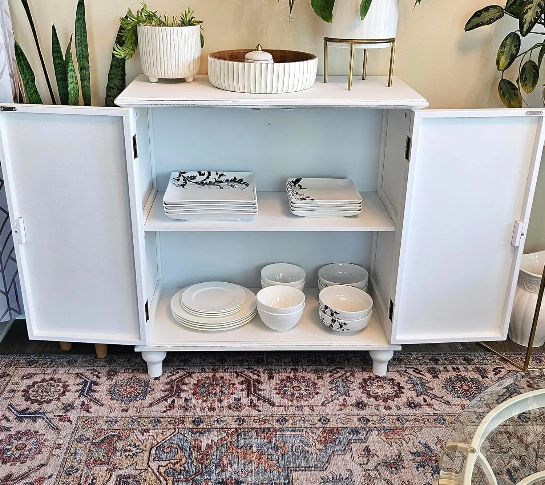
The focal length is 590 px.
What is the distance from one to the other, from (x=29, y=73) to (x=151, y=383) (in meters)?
1.10

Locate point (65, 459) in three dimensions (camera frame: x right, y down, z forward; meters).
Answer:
(-0.59, 0.62, 1.70)

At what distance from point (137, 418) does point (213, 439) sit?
260mm

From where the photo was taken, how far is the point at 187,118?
2094mm

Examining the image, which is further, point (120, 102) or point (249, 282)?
point (249, 282)

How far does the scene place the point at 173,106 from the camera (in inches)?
73.2

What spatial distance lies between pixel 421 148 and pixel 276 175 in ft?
2.00

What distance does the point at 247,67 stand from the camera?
5.70 ft

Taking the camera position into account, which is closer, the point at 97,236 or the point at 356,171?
the point at 97,236

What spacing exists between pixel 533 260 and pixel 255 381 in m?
1.20

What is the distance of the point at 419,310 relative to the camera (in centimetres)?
198

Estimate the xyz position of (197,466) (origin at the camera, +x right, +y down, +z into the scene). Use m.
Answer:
(-0.21, 0.63, 1.68)

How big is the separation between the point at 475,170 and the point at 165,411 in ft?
4.02

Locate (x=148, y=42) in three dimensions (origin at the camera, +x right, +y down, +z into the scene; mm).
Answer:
(-382, -614, 1822)

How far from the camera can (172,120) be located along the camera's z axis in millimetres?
2098

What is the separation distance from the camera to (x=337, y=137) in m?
2.15

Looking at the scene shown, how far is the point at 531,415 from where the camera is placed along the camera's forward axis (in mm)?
1215

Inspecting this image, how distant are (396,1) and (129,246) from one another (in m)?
1.12

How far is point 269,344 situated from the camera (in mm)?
2020

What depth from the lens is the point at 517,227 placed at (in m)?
1.87

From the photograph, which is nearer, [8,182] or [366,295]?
[8,182]
